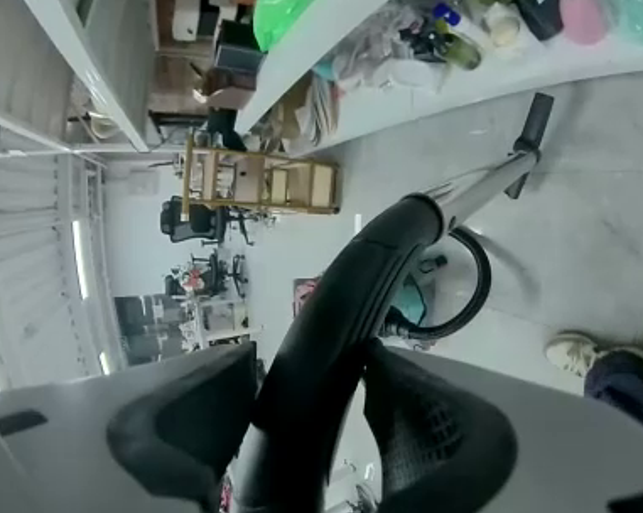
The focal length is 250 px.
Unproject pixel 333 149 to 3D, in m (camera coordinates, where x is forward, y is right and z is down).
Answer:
(1.346, 0.069, -0.597)

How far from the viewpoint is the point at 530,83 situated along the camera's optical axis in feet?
1.287

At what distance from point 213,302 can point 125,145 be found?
3146 mm

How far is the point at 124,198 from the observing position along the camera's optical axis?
4.377m

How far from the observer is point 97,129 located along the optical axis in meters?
0.784

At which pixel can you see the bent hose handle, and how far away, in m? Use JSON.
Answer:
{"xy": [316, 394], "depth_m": 0.105}

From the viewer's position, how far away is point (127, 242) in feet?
14.999

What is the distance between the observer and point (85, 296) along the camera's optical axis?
123.98 inches

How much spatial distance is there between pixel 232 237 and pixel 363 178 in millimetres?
3519

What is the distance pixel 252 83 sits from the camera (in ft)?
1.855

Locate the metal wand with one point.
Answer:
(490, 186)

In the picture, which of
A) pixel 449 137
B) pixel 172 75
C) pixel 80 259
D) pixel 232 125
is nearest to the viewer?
pixel 449 137

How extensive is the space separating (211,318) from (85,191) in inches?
128.23

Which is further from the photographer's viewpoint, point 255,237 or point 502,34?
point 255,237

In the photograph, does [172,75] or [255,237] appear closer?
[172,75]

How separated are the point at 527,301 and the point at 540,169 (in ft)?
1.163

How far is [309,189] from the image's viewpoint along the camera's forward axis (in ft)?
4.207

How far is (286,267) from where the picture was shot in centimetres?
216.4

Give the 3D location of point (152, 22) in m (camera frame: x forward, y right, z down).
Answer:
(0.746, -0.778, -1.050)
